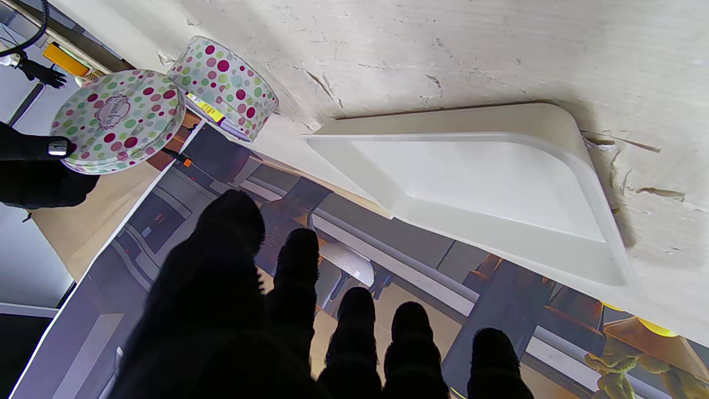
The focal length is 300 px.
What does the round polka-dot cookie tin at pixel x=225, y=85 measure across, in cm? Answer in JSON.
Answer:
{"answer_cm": 6.6}
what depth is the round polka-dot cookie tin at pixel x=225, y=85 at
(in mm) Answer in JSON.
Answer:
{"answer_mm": 362}
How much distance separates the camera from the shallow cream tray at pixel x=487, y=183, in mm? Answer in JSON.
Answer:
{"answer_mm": 299}
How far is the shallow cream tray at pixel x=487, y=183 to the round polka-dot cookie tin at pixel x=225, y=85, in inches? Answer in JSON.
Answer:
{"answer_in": 12.4}
